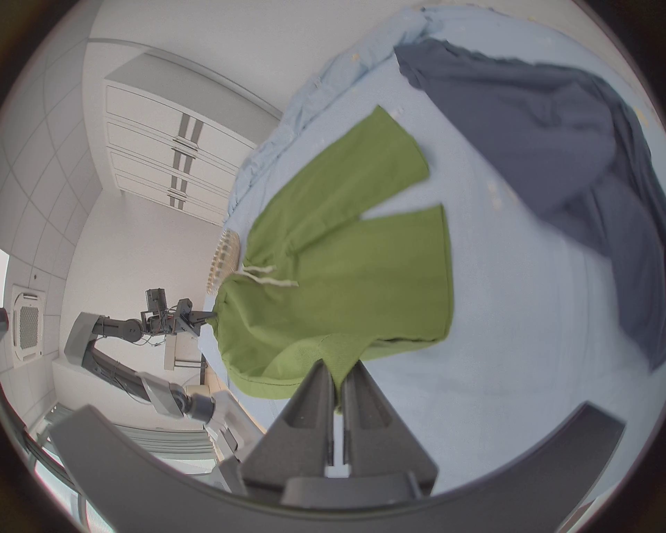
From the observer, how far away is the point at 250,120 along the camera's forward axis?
114.2 cm

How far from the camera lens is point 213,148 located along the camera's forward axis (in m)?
1.140

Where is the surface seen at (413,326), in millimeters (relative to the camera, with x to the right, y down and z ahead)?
(74, 54, 150)

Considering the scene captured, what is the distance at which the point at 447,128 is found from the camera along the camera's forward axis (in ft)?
0.565

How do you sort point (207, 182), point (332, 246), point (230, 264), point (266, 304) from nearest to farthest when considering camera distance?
point (332, 246), point (266, 304), point (230, 264), point (207, 182)

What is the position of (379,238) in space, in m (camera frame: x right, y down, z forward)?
(0.054, -0.033, 0.203)

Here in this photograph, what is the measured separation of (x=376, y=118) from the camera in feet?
0.897

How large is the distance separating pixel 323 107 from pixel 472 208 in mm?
626

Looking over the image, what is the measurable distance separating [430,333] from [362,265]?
105 mm

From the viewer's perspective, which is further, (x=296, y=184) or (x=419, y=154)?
(x=296, y=184)

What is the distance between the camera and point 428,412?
120 millimetres

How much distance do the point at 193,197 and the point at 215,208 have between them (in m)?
0.307

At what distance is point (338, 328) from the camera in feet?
0.684

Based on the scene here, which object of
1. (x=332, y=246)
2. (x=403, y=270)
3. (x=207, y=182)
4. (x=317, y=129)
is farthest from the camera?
(x=207, y=182)

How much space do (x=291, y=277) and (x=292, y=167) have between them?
0.384 m

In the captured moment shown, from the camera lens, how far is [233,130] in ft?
3.378

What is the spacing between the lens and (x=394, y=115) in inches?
9.73

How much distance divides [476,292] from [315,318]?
0.623 feet

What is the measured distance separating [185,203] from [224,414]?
241.9 centimetres

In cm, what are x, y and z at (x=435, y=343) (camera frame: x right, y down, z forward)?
(9.1, 6.7, 13.6)

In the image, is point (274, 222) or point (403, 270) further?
point (274, 222)

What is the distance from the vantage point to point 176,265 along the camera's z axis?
2.135 meters

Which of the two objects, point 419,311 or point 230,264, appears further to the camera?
point 230,264
